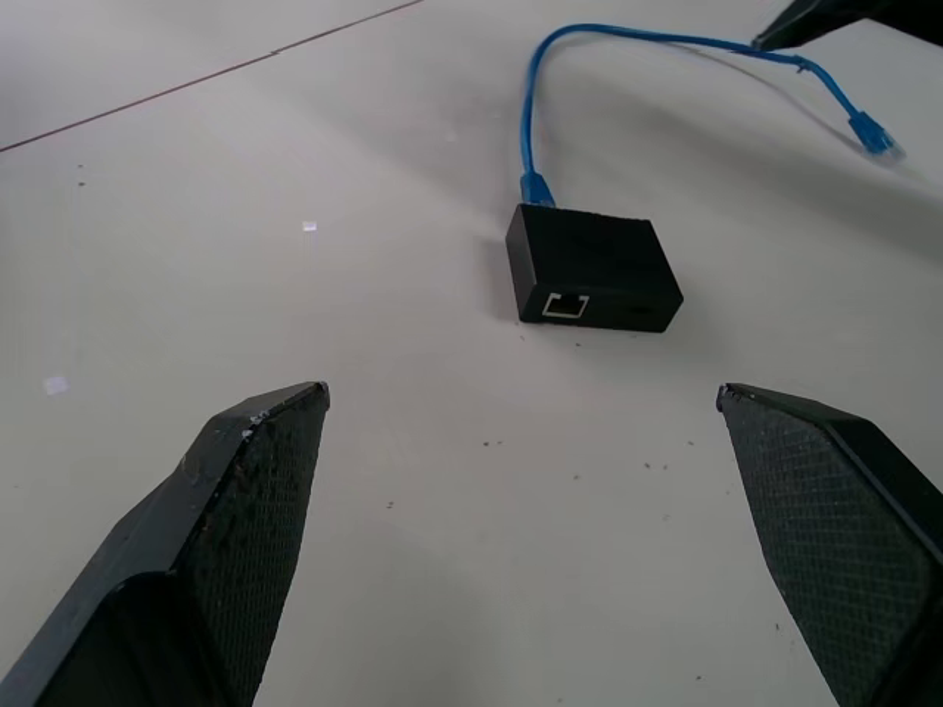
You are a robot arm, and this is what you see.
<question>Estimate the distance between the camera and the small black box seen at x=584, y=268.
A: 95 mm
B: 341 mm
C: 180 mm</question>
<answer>C</answer>
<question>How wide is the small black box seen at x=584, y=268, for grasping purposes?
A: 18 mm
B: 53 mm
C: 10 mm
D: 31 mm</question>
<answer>B</answer>
